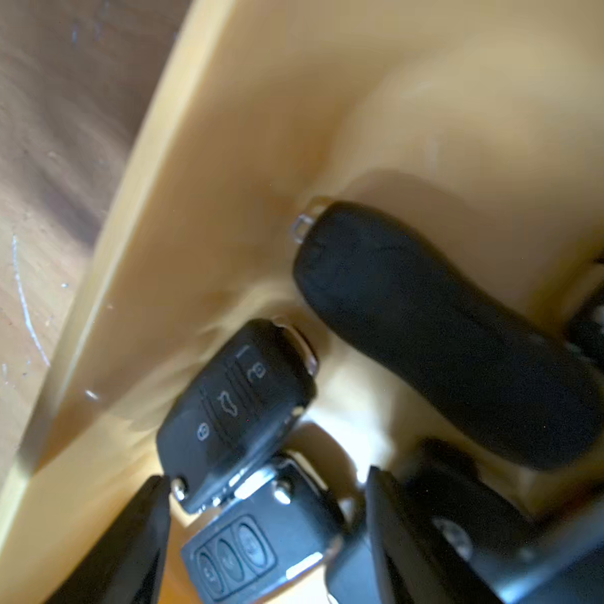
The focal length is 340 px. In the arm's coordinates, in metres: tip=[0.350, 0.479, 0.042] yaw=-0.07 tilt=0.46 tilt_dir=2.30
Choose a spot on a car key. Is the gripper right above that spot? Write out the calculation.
Car key: at (235, 408)
Going straight down, the gripper lands at: (274, 466)
Gap right in the image ≈ -0.010 m
Gap up in the image ≈ 0.018 m
Image right, in the arm's axes = (cos(yaw), sin(yaw)) = (cos(-0.07), sin(-0.07)) = (0.998, -0.070)
Image up, in the arm's axes = (-sin(yaw), cos(yaw)) = (0.070, 0.998)
Move = gap right × image right + gap up × image up = -0.010 × (0.998, -0.070) + 0.018 × (0.070, 0.998) = (-0.009, 0.019) m
Goal = tip + move = (0.350, 0.479) + (-0.009, 0.019) = (0.341, 0.498) m
Distance to move = √((-0.009)² + 0.019²) = 0.021 m
Lined up (within 0.02 m)? 0.021 ≥ 0.02, so no
